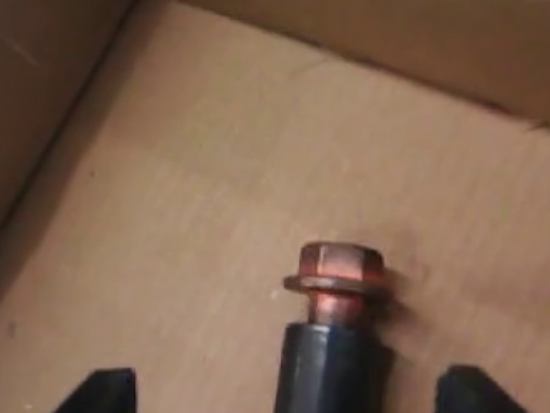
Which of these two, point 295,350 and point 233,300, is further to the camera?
point 233,300

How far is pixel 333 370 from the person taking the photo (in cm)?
15.4

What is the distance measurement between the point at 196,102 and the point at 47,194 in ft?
0.14

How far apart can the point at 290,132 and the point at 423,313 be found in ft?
0.17

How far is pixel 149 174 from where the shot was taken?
0.634 feet

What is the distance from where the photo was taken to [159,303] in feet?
0.60

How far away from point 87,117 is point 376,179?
2.95 inches

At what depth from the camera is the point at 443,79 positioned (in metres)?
0.17

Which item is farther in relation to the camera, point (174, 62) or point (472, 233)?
point (174, 62)

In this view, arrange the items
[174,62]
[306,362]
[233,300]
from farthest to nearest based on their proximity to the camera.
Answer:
1. [174,62]
2. [233,300]
3. [306,362]

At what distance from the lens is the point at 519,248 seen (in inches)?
6.51

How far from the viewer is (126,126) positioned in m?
0.20

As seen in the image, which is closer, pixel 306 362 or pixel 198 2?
pixel 306 362

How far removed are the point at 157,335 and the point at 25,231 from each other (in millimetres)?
43

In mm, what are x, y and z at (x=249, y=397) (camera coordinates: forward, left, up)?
(170, 5, -39)

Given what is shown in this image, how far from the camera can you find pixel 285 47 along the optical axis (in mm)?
194

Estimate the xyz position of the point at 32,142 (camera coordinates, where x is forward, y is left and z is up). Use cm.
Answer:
(19.8, 5.9, 1.5)

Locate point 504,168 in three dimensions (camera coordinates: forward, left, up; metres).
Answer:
(0.172, -0.048, 0.008)

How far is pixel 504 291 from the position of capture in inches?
6.45

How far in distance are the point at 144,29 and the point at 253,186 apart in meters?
0.05

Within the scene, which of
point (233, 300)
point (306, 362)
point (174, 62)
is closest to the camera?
point (306, 362)

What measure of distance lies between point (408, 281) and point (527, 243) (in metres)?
0.03

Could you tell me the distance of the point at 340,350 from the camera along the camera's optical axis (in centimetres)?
15.6
